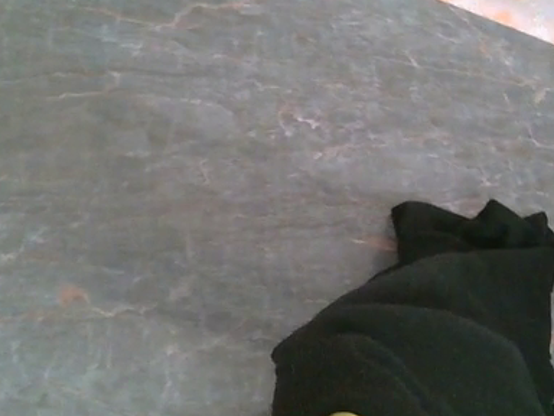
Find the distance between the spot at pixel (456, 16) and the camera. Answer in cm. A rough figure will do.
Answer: The depth is 61 cm.
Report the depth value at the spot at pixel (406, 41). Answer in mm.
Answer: Approximately 576 mm.
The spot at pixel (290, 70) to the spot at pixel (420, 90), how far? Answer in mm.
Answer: It comes to 128 mm.
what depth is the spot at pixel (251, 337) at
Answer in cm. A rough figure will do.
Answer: 41 cm or so.
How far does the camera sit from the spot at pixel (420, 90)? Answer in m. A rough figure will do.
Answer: About 0.55 m.
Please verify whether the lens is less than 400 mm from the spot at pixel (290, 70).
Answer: no
